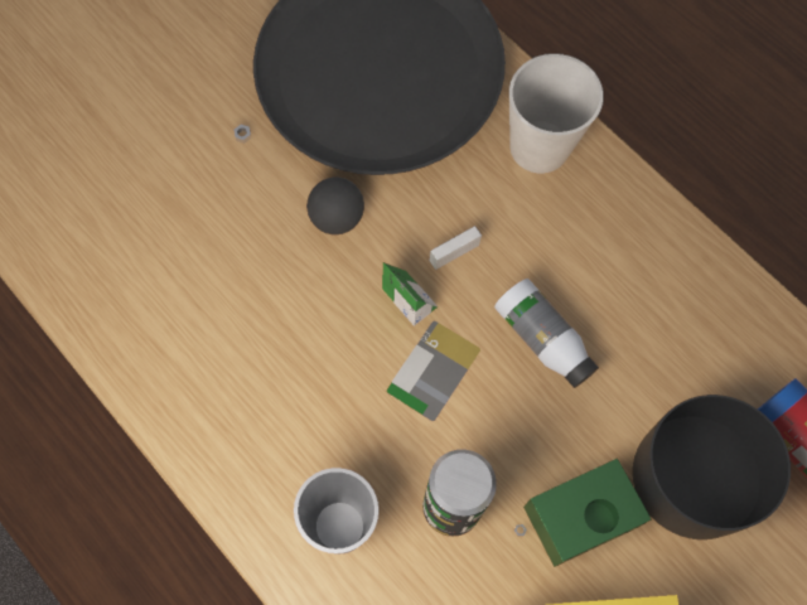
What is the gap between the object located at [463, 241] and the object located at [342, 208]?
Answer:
8 cm.
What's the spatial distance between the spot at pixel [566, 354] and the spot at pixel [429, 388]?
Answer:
13 cm.
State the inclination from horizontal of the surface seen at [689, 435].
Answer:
0 degrees.
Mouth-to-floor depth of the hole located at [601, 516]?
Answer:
2 cm.
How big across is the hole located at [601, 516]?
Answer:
3 cm.
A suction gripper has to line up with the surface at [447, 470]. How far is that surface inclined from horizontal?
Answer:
0 degrees.
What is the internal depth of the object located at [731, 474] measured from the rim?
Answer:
7 cm.
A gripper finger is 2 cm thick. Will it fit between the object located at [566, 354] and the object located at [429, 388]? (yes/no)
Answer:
Yes.
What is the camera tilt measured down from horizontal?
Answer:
70 degrees.
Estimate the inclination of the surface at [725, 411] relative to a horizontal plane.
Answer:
89 degrees.
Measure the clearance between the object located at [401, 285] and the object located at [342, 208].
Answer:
6 cm.
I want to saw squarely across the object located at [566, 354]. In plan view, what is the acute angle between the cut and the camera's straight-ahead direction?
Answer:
52 degrees.
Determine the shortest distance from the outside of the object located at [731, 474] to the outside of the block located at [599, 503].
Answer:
1 cm.
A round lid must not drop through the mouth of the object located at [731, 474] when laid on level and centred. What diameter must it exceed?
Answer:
11 cm.
